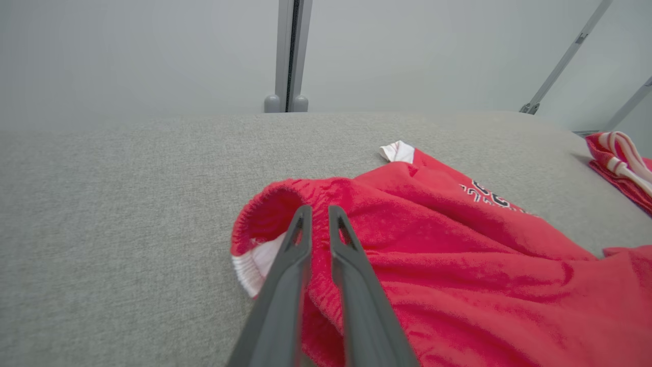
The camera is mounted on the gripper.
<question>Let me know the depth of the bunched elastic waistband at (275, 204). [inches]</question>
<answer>4.6 inches</answer>
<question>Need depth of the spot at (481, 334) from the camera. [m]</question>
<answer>0.100 metres</answer>
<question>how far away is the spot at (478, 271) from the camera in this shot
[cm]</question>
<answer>12.6 centimetres</answer>
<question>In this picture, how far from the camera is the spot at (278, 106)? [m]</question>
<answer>0.631 metres</answer>
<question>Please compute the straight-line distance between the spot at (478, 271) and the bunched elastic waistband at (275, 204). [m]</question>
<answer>0.107 metres</answer>
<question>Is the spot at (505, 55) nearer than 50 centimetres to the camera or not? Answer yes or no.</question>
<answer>no</answer>
